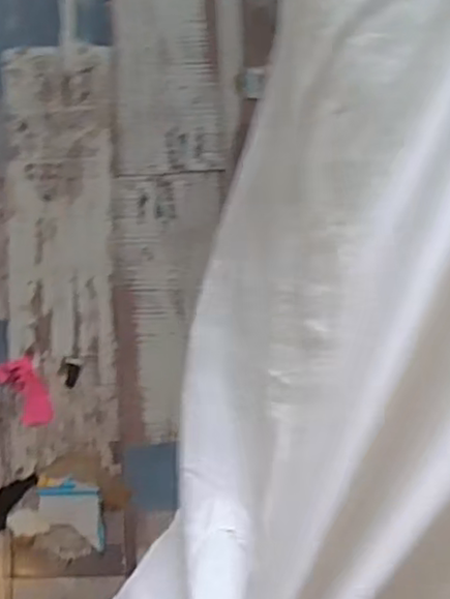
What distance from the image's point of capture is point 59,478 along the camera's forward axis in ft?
3.258

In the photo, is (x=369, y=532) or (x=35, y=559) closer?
(x=369, y=532)

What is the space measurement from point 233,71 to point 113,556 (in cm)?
71.8

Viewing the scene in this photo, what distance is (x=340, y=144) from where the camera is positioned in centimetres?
54.2

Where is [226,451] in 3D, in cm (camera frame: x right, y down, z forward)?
(0.1, 14.0, 64.3)

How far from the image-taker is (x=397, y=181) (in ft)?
1.686

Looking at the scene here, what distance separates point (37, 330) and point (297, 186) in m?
0.566

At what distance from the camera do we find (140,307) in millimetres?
1010

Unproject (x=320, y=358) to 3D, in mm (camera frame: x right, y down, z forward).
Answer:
(72, 45, 531)

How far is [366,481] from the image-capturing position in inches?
18.51

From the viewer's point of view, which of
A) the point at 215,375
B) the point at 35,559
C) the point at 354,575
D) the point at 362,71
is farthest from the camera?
the point at 35,559

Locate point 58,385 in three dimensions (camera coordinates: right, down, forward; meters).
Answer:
(-0.241, 0.124, 1.006)

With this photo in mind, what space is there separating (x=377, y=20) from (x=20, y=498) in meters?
0.792

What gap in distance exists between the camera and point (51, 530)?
3.231 ft

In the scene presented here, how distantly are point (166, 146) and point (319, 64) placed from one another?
0.497 meters

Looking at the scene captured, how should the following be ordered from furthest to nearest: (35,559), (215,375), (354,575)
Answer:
(35,559) → (215,375) → (354,575)

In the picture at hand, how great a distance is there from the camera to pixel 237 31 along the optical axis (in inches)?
40.00

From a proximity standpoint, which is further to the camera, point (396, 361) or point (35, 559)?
point (35, 559)

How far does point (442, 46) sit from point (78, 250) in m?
0.636

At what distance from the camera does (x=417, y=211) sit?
504mm

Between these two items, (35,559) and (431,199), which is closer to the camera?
(431,199)

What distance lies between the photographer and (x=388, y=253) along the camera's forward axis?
0.507 meters

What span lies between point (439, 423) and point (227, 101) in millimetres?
675
